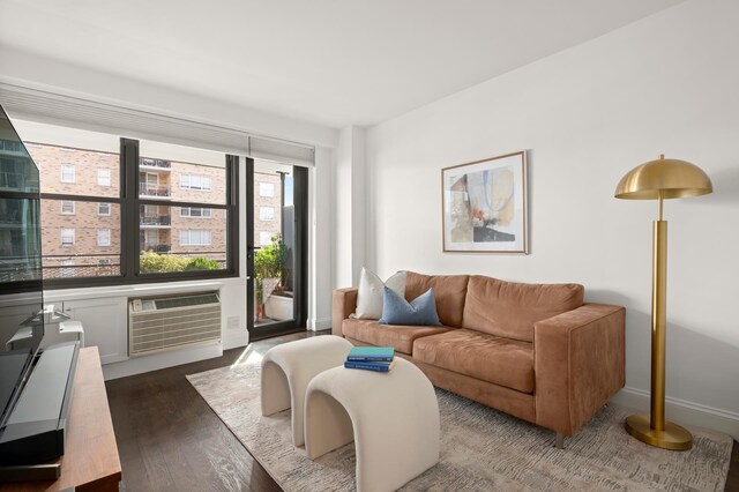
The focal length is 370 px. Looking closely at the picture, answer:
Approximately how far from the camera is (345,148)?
4.57m

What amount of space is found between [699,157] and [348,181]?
321cm

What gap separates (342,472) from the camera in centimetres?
182

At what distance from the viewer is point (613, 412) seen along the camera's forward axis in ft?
7.97

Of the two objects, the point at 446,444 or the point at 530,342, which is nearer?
the point at 446,444

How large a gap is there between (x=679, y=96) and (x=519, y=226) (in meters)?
1.29

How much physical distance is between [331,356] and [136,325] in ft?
6.50

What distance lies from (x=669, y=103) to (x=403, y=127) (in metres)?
2.38

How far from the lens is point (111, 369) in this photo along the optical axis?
3.15 meters

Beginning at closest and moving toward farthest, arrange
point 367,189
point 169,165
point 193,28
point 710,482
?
point 710,482 < point 193,28 < point 169,165 < point 367,189

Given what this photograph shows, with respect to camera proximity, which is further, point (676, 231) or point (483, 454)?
point (676, 231)

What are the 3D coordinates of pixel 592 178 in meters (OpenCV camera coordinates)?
(1.61, -0.49, 2.68)

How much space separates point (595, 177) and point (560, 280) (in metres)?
0.79

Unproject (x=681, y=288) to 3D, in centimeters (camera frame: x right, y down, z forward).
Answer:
(194, 26, 231)

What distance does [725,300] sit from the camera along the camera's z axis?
2.16 metres

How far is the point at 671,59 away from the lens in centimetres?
233

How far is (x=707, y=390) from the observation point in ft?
7.27

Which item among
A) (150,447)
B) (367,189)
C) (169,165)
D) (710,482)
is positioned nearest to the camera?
(710,482)

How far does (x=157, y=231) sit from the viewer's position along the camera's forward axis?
3633mm

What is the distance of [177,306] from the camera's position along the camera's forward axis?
3.44 m

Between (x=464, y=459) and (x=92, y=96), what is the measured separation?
12.3ft

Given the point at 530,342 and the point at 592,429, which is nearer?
the point at 592,429

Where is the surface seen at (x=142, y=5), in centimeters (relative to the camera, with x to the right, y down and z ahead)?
(-137, -146, 225)
